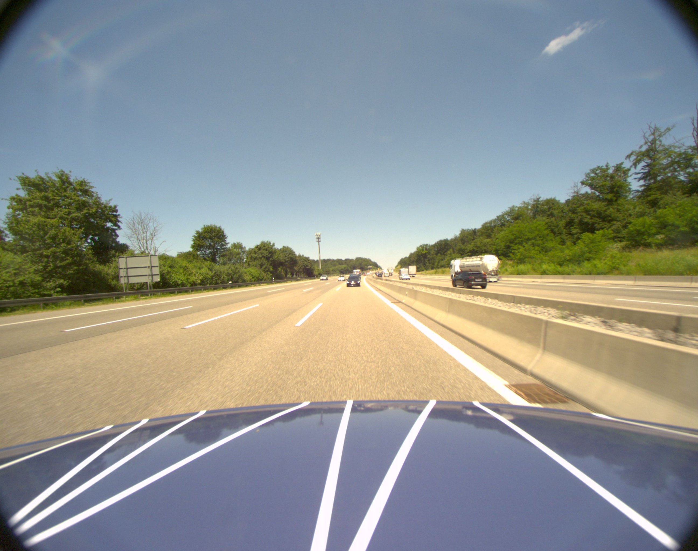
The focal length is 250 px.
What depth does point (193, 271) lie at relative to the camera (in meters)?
34.8

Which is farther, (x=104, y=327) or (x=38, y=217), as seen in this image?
(x=38, y=217)

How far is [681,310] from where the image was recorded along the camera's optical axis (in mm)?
9072

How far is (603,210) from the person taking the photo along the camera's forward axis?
1746 inches

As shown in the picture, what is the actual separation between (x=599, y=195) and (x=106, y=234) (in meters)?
106

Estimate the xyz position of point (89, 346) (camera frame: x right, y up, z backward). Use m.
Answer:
(-6.70, -1.76, -6.30)

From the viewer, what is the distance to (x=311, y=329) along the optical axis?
7.58 meters

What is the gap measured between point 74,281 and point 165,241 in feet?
43.8

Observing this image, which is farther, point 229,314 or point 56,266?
point 56,266

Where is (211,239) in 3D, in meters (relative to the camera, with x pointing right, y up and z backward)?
(-25.10, 7.02, -44.33)

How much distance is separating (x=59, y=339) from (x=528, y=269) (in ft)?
161

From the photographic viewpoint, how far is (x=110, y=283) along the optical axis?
22665mm

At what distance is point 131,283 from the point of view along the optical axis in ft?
72.6

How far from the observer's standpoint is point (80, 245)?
67.8 feet

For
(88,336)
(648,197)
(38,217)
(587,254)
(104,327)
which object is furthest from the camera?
(648,197)

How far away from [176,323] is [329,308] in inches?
247

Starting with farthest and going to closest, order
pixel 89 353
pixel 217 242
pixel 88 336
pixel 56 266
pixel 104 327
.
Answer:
pixel 217 242 > pixel 56 266 > pixel 104 327 > pixel 88 336 > pixel 89 353

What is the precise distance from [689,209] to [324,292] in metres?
40.6

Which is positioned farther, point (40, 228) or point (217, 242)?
point (217, 242)

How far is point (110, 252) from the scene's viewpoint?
2513 cm

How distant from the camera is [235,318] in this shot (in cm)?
994

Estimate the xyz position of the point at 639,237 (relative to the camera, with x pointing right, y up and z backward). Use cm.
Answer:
(3690, 519, -3124)

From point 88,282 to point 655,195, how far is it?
279 feet
